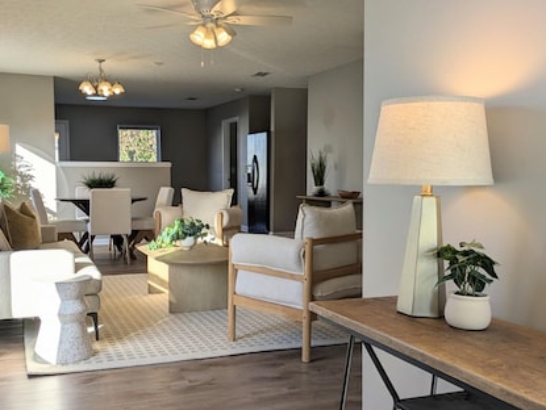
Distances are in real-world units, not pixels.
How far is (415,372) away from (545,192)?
695 mm

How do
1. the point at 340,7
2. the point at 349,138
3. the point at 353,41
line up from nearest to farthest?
the point at 340,7 → the point at 353,41 → the point at 349,138

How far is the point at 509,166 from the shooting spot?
1437 millimetres

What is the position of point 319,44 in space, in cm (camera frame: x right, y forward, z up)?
(50, 644, 177)

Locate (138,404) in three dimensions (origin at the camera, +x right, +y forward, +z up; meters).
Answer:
(-0.65, 2.79, -0.97)

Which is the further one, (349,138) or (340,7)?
(349,138)

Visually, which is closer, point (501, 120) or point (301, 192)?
point (501, 120)

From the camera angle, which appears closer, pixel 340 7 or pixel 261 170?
pixel 340 7

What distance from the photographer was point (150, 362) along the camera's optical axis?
3.38 metres

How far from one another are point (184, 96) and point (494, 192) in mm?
9839

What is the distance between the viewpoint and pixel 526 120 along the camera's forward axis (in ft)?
4.57

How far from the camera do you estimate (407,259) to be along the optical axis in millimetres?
1491

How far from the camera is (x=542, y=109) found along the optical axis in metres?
1.35

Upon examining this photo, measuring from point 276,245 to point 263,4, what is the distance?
2.30m

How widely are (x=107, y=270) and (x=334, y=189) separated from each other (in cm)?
332

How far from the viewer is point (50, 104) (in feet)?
27.3

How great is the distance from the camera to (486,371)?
1.05m

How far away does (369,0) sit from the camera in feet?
6.22

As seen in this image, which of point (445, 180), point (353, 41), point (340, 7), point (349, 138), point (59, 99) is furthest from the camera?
point (59, 99)

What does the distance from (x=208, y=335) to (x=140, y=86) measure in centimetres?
642

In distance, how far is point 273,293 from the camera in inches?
146

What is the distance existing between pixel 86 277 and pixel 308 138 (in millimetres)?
5721

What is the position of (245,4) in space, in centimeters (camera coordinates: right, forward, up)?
(-22, 455, 157)
